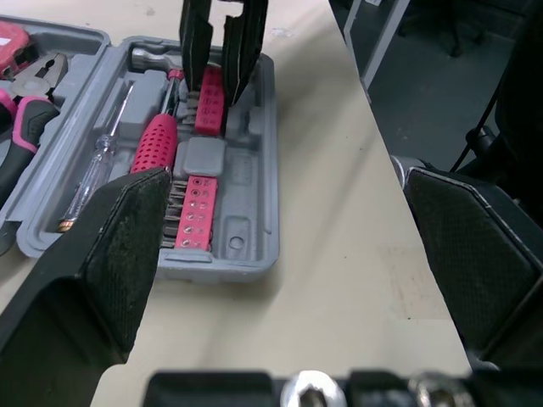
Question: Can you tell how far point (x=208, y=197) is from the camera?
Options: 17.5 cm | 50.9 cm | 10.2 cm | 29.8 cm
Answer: 17.5 cm

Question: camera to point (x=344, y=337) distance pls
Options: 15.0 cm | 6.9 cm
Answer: 15.0 cm

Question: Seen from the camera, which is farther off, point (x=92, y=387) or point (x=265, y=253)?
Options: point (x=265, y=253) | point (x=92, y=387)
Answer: point (x=265, y=253)

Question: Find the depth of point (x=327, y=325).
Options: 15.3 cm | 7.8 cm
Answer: 15.3 cm

